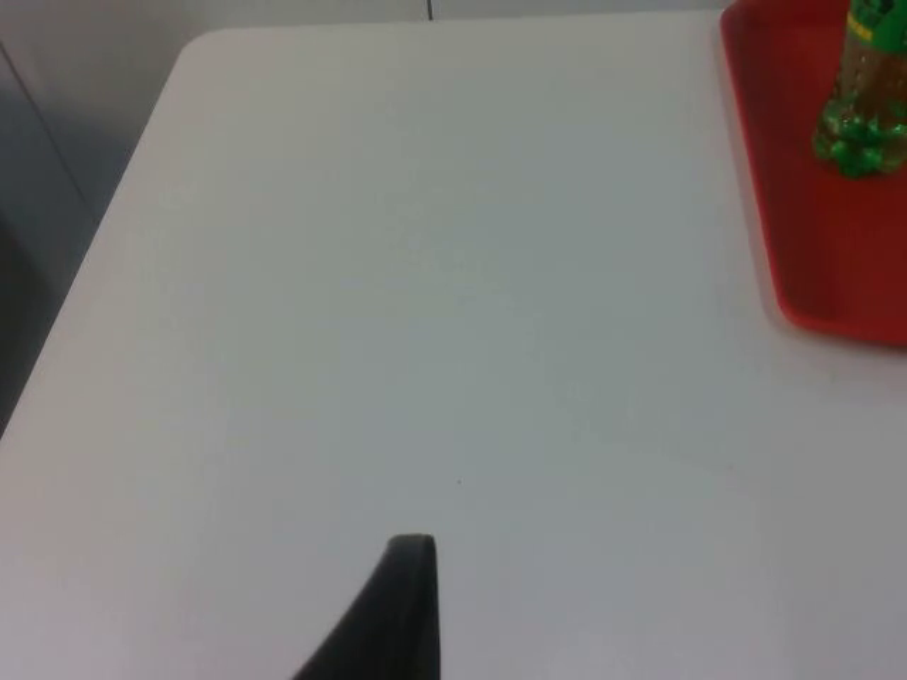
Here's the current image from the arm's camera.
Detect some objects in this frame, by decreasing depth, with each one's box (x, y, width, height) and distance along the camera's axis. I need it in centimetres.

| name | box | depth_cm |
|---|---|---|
| green plastic bottle | [813, 0, 94, 177] | 55.4 |
| red tray | [721, 0, 186, 346] | 53.7 |

